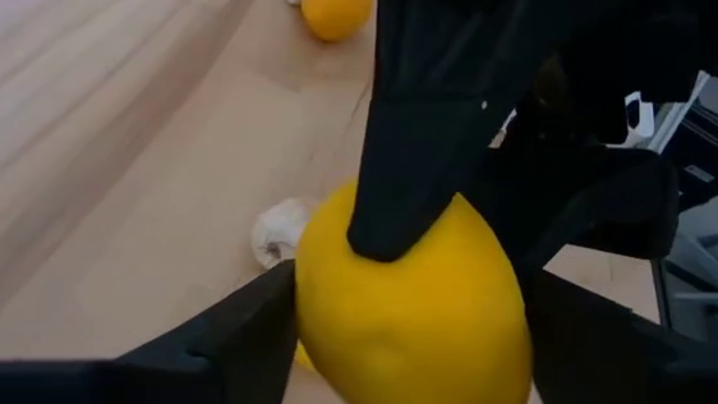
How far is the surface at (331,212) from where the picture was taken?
Close to 9.0 cm.
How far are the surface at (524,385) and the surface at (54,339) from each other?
22.2 cm
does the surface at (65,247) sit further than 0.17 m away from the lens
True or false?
true
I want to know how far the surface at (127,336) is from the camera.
Looks like 21.5 cm.
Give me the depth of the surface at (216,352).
Approximately 6.2 cm.
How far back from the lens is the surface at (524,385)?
It's 7.7 cm away.
